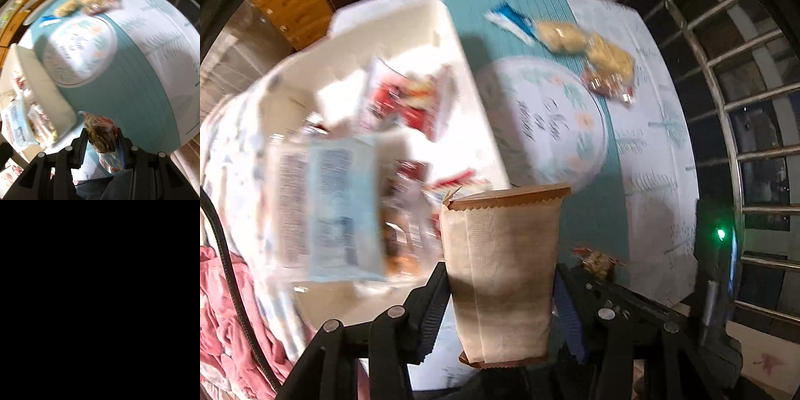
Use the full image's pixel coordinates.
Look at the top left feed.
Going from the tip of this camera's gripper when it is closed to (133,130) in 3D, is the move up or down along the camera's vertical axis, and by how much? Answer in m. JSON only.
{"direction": "down", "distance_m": 0.024}

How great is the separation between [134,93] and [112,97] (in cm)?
5.0

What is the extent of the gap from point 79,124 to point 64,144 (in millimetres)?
82

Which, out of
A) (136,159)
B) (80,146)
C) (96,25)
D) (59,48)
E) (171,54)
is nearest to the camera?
(136,159)

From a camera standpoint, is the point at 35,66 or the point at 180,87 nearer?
the point at 180,87

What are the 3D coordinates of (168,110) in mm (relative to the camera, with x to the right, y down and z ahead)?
(160, 23, 179)

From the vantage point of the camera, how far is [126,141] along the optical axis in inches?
3.45

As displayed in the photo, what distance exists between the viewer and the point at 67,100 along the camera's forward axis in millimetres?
238

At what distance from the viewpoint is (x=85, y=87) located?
0.733ft

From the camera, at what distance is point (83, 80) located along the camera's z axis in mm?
223

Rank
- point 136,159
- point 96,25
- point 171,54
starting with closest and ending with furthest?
1. point 136,159
2. point 171,54
3. point 96,25

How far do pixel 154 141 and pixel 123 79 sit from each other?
16.9 centimetres

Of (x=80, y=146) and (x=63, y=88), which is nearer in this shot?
(x=80, y=146)

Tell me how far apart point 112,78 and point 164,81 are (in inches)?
4.80

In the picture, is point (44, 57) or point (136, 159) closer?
point (136, 159)

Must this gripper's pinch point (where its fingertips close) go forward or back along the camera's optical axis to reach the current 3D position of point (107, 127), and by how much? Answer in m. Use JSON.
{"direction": "back", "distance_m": 0.023}

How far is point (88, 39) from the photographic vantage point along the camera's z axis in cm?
20.8

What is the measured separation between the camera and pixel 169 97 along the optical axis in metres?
0.18

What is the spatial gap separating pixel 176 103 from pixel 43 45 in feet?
1.42

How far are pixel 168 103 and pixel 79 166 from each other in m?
0.22

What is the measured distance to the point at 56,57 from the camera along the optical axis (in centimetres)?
23.6

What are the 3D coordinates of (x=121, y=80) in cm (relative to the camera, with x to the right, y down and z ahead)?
(4.8, -4.3, 20.1)

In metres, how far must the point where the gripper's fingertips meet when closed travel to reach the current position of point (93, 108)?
0.10

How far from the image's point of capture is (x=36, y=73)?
0.679ft

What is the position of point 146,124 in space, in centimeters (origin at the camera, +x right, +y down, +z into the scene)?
(10.7, 5.5, 19.4)

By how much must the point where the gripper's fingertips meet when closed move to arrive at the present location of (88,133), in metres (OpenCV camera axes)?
(-0.017, -0.004, -0.017)

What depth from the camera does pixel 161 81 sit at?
178 mm
